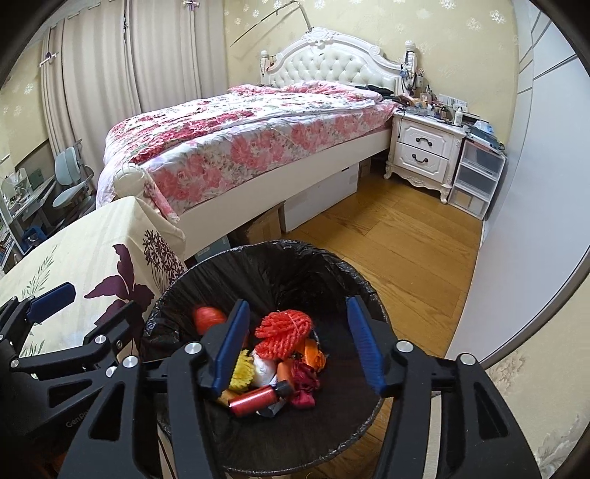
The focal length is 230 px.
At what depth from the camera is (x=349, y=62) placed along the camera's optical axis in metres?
1.52

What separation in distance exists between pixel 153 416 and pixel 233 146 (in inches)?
29.07

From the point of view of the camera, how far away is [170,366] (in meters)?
0.06

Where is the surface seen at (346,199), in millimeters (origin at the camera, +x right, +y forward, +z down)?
(314, 1435, -318)

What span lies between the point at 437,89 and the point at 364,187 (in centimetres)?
111.3

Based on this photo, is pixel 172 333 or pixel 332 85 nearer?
pixel 172 333

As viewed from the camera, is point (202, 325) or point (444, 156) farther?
point (444, 156)

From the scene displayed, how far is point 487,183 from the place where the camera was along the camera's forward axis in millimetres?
1100

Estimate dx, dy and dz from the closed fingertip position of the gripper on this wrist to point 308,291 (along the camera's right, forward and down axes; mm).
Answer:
(14, 177, 23)

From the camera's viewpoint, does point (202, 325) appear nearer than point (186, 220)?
Yes

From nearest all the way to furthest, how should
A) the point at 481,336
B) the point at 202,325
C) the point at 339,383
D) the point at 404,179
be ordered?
the point at 339,383 < the point at 202,325 < the point at 481,336 < the point at 404,179

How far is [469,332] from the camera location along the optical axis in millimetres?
542

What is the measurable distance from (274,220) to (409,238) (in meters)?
0.73

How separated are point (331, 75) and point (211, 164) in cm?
186.5

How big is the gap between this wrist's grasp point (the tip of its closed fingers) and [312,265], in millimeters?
159

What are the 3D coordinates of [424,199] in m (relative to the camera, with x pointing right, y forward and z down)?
(0.915, 1.431, -0.352)

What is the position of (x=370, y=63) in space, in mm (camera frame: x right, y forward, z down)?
(632, 1420, -1617)

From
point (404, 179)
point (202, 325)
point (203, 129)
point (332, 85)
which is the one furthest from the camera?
point (404, 179)

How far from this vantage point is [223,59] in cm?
218.8

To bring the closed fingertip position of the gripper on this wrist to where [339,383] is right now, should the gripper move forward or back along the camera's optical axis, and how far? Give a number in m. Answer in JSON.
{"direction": "forward", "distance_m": 0.084}

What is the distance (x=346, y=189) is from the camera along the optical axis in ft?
4.54

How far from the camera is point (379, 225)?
1.23m

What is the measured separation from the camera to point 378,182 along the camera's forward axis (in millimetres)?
1595

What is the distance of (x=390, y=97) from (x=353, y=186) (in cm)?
81.1

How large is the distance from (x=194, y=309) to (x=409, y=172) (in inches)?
65.90

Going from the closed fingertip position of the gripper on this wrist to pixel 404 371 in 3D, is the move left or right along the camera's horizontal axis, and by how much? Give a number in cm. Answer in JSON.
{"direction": "right", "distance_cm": 3.4}

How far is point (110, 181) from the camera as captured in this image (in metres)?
0.46
